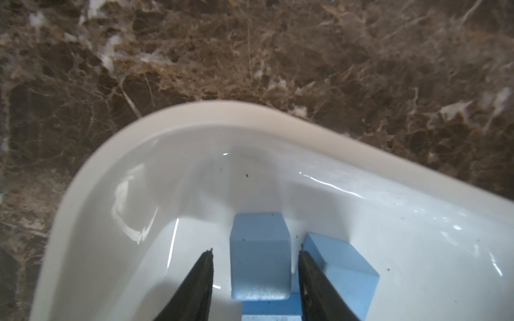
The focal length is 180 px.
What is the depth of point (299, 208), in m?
0.113
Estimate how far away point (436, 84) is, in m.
0.109
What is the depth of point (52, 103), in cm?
10.8
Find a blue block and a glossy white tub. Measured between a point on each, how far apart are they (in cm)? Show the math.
Blue block: at (259, 234), depth: about 9.0 cm
Glossy white tub: at (209, 161), depth: about 10.9 cm
Offset across the image: about 4.5 cm
Depth offset = 10.9 - 9.0 = 1.9 cm
Straight-line distance = sqrt(offset across the image^2 + depth offset^2) = sqrt(4.5^2 + 1.9^2) = 4.9 cm
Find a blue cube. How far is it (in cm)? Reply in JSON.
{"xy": [354, 278], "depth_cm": 8.7}
